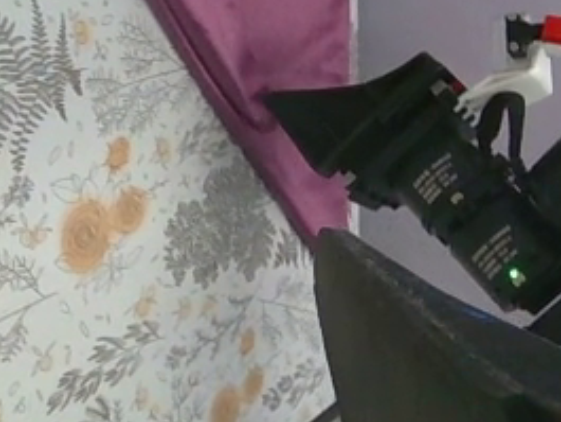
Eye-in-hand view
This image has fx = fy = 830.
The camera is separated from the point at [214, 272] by 24.3 inches.
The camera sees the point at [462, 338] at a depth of 3.8 inches.
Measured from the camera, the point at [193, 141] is 22.6 inches away.
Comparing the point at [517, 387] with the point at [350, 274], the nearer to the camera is the point at [517, 387].
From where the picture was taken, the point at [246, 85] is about 24.1 inches away.
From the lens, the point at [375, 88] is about 21.2 inches away.
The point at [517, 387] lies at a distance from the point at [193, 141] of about 19.8 inches.
